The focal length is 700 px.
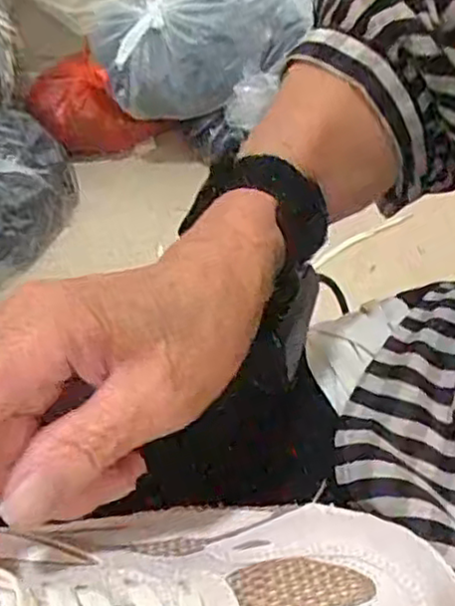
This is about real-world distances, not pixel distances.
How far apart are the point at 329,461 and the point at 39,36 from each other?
991 millimetres

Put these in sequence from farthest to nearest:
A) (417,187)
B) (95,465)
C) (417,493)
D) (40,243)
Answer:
(40,243)
(417,187)
(417,493)
(95,465)

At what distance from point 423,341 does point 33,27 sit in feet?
3.135

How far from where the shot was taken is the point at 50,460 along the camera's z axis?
0.672 ft

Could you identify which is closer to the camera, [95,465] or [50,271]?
[95,465]

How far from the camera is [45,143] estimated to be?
104.8 centimetres

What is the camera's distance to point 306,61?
325 millimetres

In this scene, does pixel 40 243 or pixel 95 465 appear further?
pixel 40 243

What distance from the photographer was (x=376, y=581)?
216 mm

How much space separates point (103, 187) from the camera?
42.30 inches

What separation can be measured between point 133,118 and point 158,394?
2.907ft

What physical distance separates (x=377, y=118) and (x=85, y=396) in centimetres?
19.5

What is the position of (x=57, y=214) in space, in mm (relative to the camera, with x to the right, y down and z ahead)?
(-239, -122, 1040)

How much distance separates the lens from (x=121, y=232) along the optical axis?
108.0 cm

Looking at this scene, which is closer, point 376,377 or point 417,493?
point 417,493

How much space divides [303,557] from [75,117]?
3.003ft

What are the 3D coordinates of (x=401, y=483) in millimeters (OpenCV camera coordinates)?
(73, 76, 281)

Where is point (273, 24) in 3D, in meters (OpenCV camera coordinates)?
(0.068, -0.388, 1.016)

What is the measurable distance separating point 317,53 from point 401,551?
221 millimetres

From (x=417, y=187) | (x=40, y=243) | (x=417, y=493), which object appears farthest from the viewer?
(x=40, y=243)

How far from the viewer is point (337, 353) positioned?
0.356 metres

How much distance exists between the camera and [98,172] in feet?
3.539

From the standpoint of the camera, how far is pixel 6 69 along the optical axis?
3.412 ft
